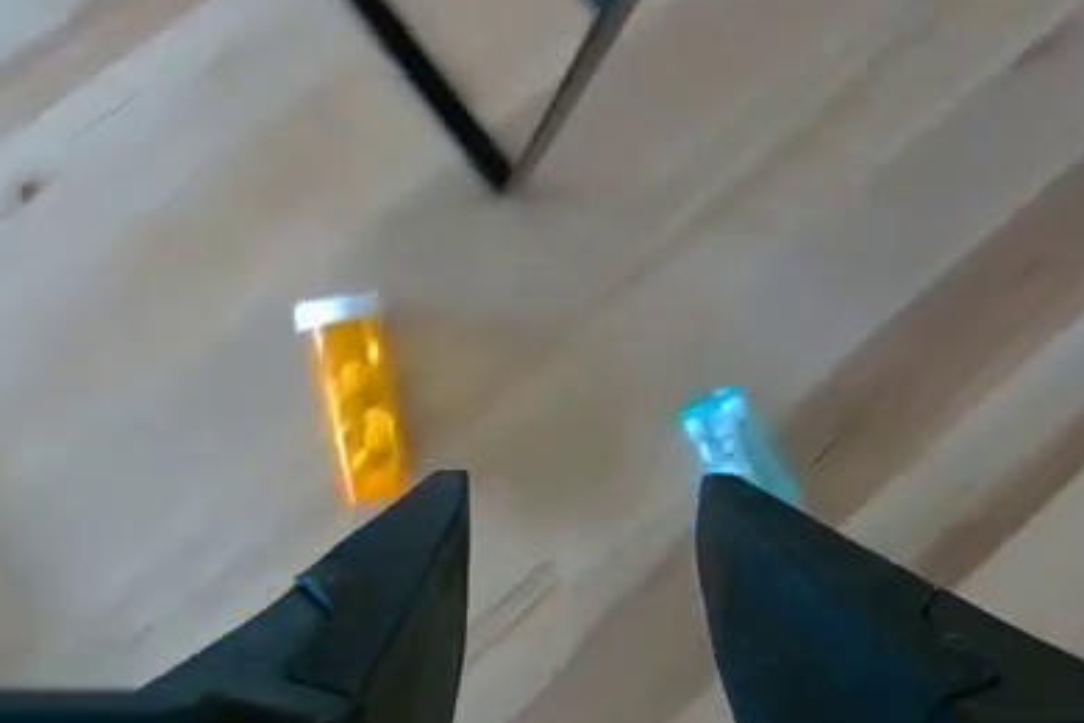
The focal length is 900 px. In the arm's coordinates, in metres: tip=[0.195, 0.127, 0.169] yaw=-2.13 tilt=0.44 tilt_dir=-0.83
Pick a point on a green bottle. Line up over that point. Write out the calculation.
Green bottle: at (726, 440)
Where the gripper would land: (477, 461)
Gap right in the picture ≈ 0.082 m
Gap up in the picture ≈ 0.007 m
Picture right, in the arm's axes = (cos(yaw), sin(yaw)) = (cos(-2.13), sin(-2.13)) = (-0.531, -0.848)
Picture up, in the arm's axes = (-sin(yaw), cos(yaw)) = (0.848, -0.531)
Move = gap right × picture right + gap up × picture up = 0.082 × (-0.531, -0.848) + 0.007 × (0.848, -0.531) = (-0.038, -0.073) m
New position = tip + move = (0.195, 0.127) + (-0.038, -0.073) = (0.157, 0.054) m
Distance to move = √((-0.038)² + (-0.073)²) = 0.082 m
Lined up to begin with (within 0.02 m)? 0.082 ≥ 0.02, so no
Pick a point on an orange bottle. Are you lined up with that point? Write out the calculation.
Orange bottle: at (351, 399)
Where the gripper would land: (477, 461)
Gap right in the picture ≈ -0.041 m
Gap up in the picture ≈ 0.019 m
Picture right, in the arm's axes = (cos(yaw), sin(yaw)) = (cos(-2.13), sin(-2.13)) = (-0.531, -0.848)
Picture up, in the arm's axes = (-sin(yaw), cos(yaw)) = (0.848, -0.531)
Move = gap right × picture right + gap up × picture up = -0.041 × (-0.531, -0.848) + 0.019 × (0.848, -0.531) = (0.038, 0.025) m
New position = tip + move = (0.195, 0.127) + (0.038, 0.025) = (0.233, 0.152) m
Distance to move = √(0.038² + 0.025²) = 0.045 m
Lined up (within 0.02 m)? 0.045 ≥ 0.02, so no
